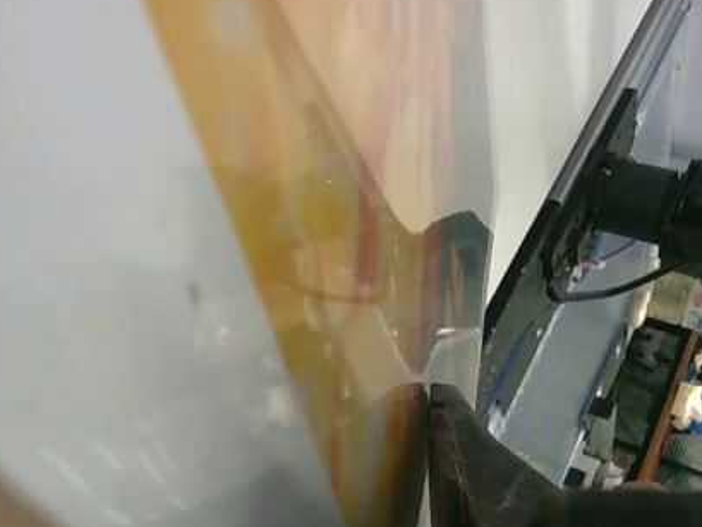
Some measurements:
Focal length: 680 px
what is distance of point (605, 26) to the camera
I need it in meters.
0.479 meters

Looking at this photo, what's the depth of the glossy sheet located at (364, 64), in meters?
0.232 meters

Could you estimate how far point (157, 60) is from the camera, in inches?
6.2 inches

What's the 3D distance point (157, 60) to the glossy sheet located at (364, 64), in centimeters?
9.1 centimeters

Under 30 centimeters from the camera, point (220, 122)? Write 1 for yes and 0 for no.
1

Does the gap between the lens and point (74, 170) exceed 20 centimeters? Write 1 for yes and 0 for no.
0

